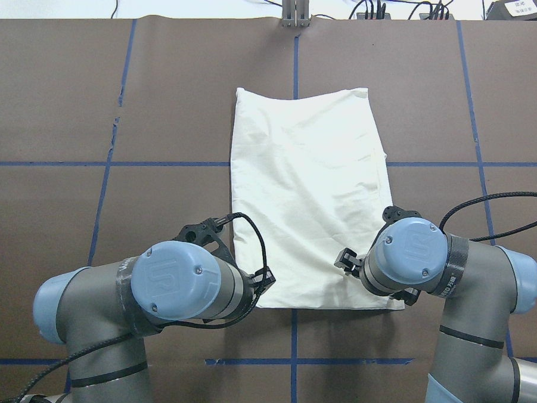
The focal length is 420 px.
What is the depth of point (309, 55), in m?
1.001
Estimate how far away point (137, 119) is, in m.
0.933
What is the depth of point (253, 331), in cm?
77.6
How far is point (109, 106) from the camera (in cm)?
94.2
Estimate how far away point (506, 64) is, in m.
0.995
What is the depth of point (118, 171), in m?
0.893
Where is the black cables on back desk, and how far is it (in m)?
(371, 7), 1.139 m
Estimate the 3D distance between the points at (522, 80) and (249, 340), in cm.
84.9
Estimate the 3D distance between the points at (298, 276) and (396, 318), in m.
0.200
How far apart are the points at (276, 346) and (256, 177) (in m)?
0.343
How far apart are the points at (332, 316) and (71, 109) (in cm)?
73.4
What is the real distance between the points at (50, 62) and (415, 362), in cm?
104.3
